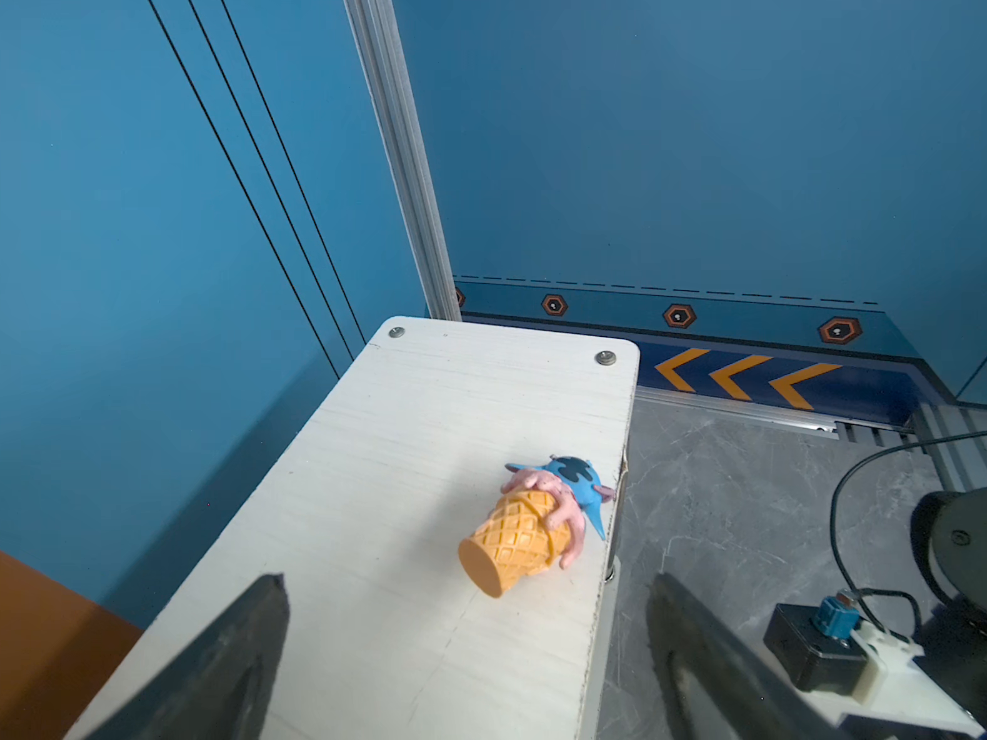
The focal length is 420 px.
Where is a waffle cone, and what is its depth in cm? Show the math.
Position in the image: (512, 545)
Edges: (477, 584), (555, 499)
Apparent span = √((555 − 477)² + (584 − 499)²) = 115 px
Physical span ≈ 4.1 cm
Distance = focal length × physical span ÷ apparent span = 420 × 4.1 ÷ 115 = 15.0 cm
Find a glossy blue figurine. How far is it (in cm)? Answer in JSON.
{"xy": [575, 470], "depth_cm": 18.2}
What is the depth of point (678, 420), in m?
0.646
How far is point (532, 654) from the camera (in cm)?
16.5
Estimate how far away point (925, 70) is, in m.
0.395
